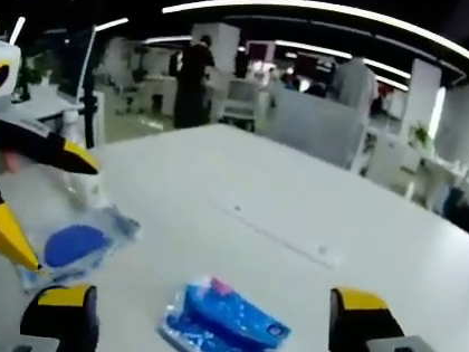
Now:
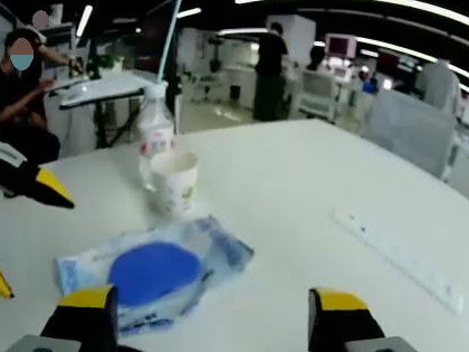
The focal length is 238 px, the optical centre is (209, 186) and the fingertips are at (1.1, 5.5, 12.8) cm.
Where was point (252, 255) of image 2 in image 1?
[139, 227]
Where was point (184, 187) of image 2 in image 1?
[92, 186]
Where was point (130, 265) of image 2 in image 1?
[58, 241]
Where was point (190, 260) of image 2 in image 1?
[97, 235]
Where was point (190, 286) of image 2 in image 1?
[97, 251]
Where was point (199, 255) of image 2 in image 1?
[103, 230]
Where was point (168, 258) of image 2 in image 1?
[83, 235]
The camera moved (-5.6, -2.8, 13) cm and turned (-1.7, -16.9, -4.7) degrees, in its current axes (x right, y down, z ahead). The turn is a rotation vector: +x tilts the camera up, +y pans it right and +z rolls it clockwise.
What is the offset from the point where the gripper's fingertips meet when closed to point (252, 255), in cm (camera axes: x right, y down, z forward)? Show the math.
In image 1: (139, 227)
Lens distortion: too large to triangulate
Depth ≈ 25.6 cm
Right of the camera ≈ 4.9 cm
Down from the camera ≈ 7.8 cm
Offset = (right, down, depth) − fingertips = (4.9, 7.8, 25.6) − (1.1, 5.5, 12.8) = (3.8, 2.3, 12.8) cm
Between the fingers? no
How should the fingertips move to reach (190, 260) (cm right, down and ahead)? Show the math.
In image 1: (97, 235)
Lens distortion: large, but it mostly cancels out here
Corrected for the turn = (97, 235) rotated by (1.7, 16.9, 4.7) degrees = (172, 218)
Disparity in y = 218 − 260 = -42 px
Pixels from centre = 218 − 186 = 32 px
Depth = (focal length × move down − pixels from centre × move ahead) / disparity = (238 × (-2.8) − 32 × 13) / (-42) = (-666.4 − 416) / (-42) = -1082.4 / (-42) = 25.8 cm
Right of the camera ≈ -2.2 cm
Down from the camera ≈ 8.4 cm
Offset = (right, down, depth) − fingertips = (-2.2, 8.4, 25.8) − (1.1, 5.5, 12.8) = (-3.3, 2.9, 13.0) cm
Between the fingers? no
